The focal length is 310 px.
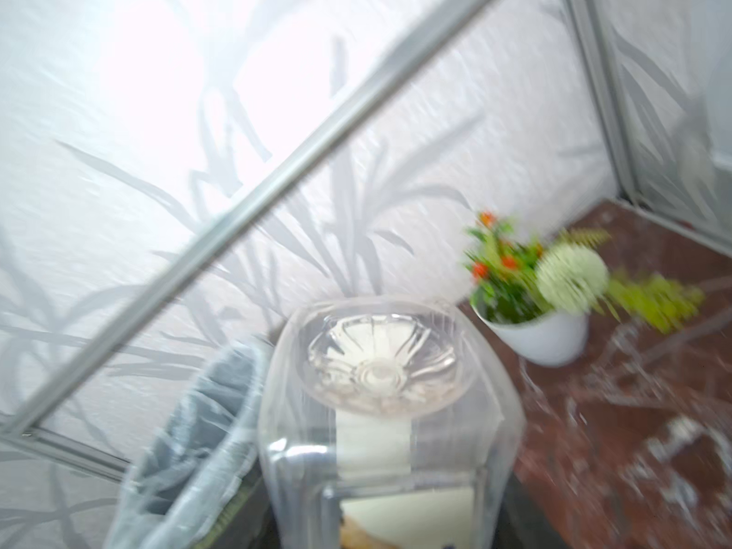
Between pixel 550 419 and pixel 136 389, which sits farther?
pixel 136 389

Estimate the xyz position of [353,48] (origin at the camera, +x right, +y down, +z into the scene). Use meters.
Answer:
(-0.015, -0.282, 0.421)

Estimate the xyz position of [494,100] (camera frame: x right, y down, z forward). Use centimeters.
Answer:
(19.4, -24.4, 46.1)

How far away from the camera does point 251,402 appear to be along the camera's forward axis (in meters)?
0.32

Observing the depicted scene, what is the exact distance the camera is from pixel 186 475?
0.43 m

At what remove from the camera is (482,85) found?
0.45m

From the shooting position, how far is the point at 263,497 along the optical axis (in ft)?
0.23

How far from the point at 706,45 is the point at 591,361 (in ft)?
1.12

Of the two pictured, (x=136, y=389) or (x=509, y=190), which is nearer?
(x=509, y=190)

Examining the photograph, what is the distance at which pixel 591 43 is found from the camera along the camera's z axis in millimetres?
404

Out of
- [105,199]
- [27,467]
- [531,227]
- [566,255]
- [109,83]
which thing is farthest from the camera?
[27,467]

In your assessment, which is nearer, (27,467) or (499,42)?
(499,42)

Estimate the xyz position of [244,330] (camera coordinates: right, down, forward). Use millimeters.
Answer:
(-237, 103, 632)

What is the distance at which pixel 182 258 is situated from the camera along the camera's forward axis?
515mm

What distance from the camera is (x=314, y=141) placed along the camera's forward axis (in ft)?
1.46

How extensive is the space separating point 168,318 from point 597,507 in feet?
2.25

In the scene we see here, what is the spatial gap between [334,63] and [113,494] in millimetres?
975

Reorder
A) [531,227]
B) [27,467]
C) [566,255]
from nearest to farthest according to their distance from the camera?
[566,255], [531,227], [27,467]

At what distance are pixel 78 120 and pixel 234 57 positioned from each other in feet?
0.73

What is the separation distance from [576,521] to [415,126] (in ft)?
1.63

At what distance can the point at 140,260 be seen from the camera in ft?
1.78

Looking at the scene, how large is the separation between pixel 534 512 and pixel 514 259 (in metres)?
0.33

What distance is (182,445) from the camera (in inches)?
17.60
